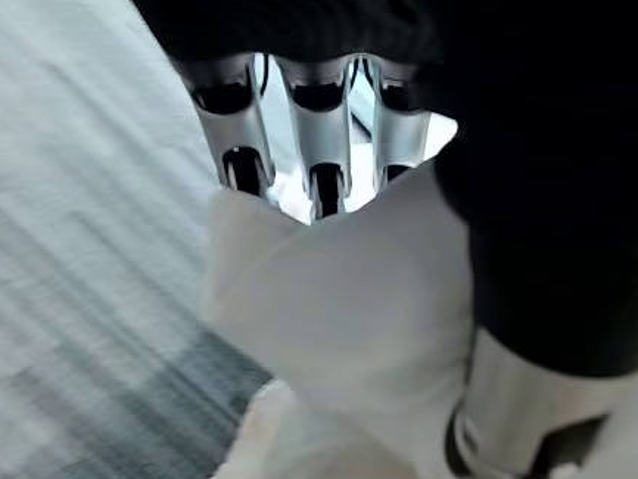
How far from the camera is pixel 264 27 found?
0.078 meters

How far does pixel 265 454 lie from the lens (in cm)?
17.4

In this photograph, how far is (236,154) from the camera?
143 mm

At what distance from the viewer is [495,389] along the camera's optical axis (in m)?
0.081

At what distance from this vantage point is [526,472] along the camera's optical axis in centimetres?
8.5

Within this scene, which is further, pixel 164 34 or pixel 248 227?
pixel 248 227

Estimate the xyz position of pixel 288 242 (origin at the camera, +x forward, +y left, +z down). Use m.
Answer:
(0.120, 0.008, 0.001)

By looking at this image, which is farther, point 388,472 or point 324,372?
point 388,472

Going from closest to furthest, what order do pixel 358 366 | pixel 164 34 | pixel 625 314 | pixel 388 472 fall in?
1. pixel 625 314
2. pixel 164 34
3. pixel 358 366
4. pixel 388 472

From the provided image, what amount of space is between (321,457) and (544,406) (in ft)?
0.364

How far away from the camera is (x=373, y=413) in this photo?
11.1cm

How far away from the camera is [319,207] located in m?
0.177

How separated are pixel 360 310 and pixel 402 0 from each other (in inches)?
2.65

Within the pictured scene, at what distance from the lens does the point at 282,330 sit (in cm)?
12.0

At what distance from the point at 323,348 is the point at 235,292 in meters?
0.030

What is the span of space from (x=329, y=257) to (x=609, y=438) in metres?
0.080

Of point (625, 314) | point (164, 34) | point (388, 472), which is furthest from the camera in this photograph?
point (388, 472)

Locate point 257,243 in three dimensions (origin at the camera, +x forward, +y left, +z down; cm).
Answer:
(12.5, 1.7, 0.1)

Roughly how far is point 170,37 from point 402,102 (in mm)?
68

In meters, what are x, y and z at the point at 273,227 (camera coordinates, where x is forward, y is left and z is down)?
(0.124, 0.012, -0.003)

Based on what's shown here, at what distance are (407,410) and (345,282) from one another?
0.035 m

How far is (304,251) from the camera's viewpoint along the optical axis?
11.7cm

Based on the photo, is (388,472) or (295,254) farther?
(388,472)
